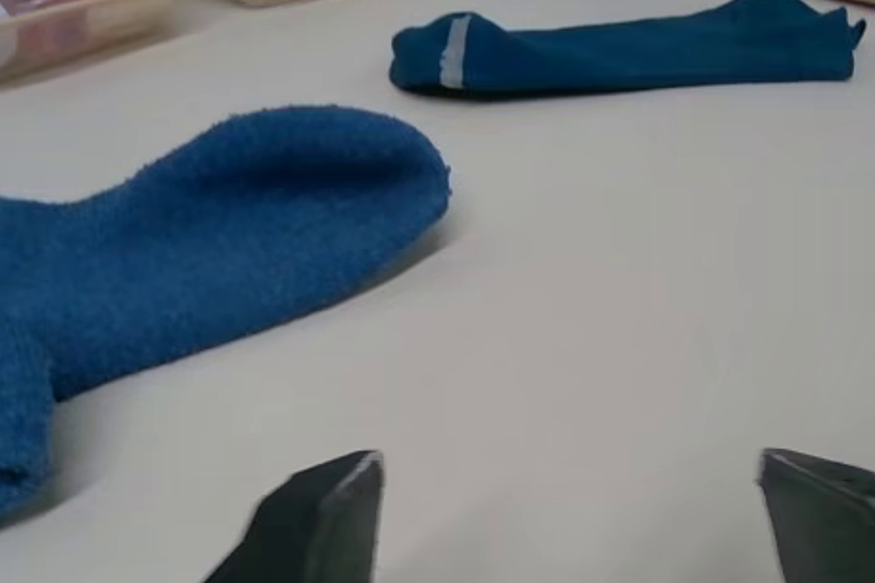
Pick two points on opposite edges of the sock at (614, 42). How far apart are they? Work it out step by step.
Physical size ~ 20.9 cm
Opposite edges: (395, 54), (864, 29)
Size in pixels = sqrt((864 - 395)**2 + (54 - 29)**2) = 470 px
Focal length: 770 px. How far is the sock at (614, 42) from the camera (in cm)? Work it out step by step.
Distance from the camera = focal length * physical size / size in pixels = 770 * 20.9 / 470 = 34.2 cm
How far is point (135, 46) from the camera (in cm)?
38.5
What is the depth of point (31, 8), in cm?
33.3
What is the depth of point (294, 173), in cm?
22.2
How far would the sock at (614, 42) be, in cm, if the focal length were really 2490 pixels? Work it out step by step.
Distance from the camera = focal length * physical size / size in pixels = 2490 * 20.9 / 470 = 110.7 cm
